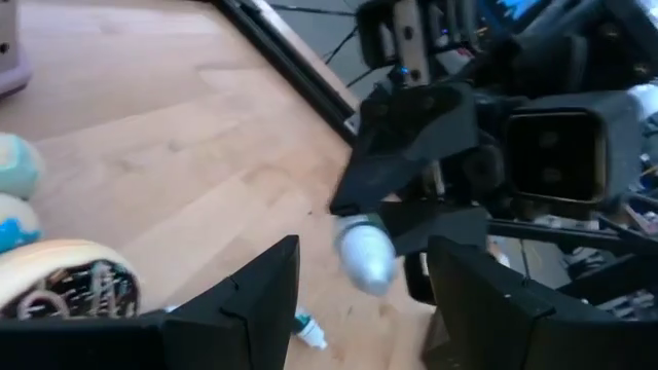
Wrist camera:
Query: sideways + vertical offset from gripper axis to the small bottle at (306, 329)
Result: left by 1.2 in / down by 5.4 in
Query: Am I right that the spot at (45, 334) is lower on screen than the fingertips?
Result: yes
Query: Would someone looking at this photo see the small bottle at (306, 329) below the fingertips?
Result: yes
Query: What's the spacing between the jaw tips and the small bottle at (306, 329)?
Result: 7.0 in
